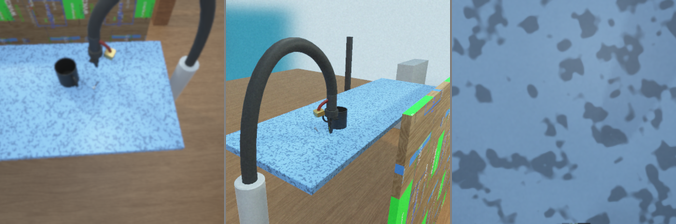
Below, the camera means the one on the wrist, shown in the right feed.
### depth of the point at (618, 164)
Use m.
0.121 m

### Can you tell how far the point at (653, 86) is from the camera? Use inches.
4.6 in

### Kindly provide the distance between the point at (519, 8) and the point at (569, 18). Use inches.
0.6 in

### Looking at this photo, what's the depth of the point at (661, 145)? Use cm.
11.9 cm

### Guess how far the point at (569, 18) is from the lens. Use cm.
11.2 cm

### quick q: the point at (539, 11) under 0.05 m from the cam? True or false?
false

